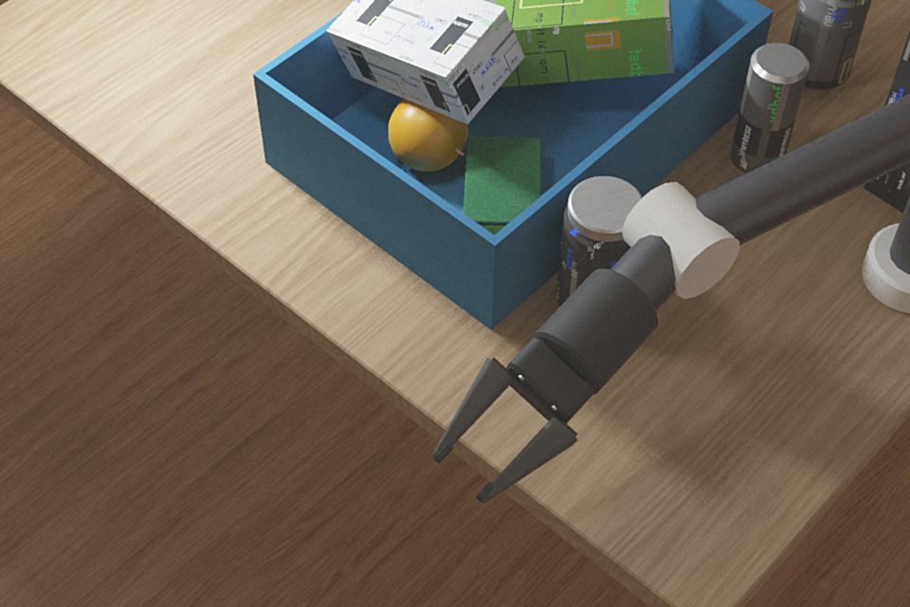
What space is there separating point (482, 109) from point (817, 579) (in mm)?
923

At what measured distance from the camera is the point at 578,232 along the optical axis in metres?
1.24

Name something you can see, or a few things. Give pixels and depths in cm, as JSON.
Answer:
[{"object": "box", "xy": [590, 39], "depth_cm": 139.7}]

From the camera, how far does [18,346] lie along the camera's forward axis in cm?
225.7

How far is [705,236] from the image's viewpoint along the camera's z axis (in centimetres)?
114.8

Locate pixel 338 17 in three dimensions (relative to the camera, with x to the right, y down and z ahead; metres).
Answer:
(-0.109, -0.269, 1.376)

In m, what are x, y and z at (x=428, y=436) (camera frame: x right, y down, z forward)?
(-0.039, 0.197, 2.163)

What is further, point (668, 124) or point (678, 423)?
point (668, 124)

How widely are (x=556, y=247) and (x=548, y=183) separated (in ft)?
0.39

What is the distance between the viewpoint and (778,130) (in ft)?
4.52

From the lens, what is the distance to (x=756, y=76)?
1340 mm

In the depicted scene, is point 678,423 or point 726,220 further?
point 678,423

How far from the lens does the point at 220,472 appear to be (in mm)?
2123

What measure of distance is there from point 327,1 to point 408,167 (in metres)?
0.26

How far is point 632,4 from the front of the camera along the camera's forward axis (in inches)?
55.03

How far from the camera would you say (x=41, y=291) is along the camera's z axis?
2323 mm

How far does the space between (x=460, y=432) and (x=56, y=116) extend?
2.054 feet

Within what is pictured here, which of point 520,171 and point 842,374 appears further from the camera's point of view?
point 520,171
